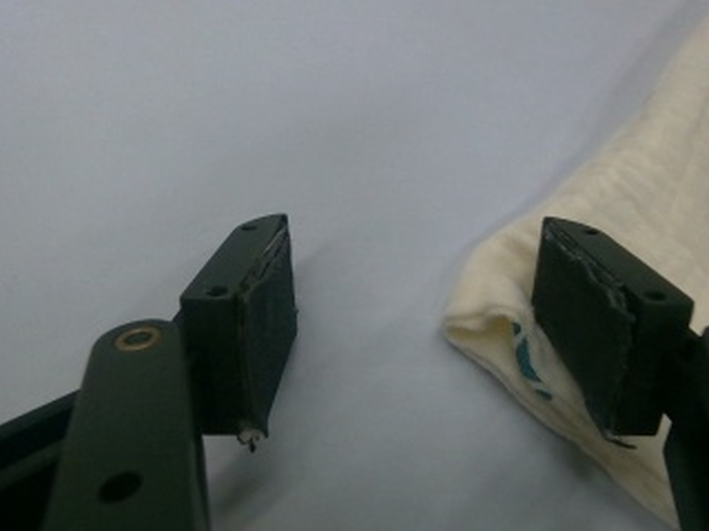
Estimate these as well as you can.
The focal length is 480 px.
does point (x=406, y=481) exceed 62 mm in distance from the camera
yes

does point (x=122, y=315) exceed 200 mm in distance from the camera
no

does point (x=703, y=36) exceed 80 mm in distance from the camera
yes

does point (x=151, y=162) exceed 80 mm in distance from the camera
yes

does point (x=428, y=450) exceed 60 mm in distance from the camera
yes

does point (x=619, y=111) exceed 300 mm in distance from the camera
no

